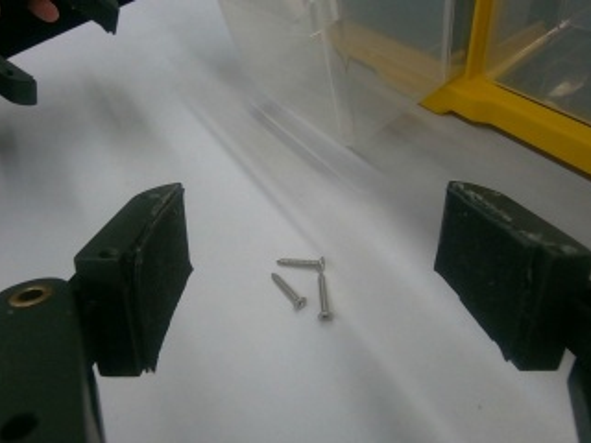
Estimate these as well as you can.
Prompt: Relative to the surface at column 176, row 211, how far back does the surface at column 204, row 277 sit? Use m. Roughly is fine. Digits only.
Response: 0.11

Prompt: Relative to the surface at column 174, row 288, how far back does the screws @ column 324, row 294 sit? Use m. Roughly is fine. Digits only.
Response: 0.09

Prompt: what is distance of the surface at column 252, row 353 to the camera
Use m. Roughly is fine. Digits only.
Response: 0.18

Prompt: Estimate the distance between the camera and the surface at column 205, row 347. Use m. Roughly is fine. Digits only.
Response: 0.18

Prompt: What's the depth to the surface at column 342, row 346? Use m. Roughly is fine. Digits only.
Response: 0.17

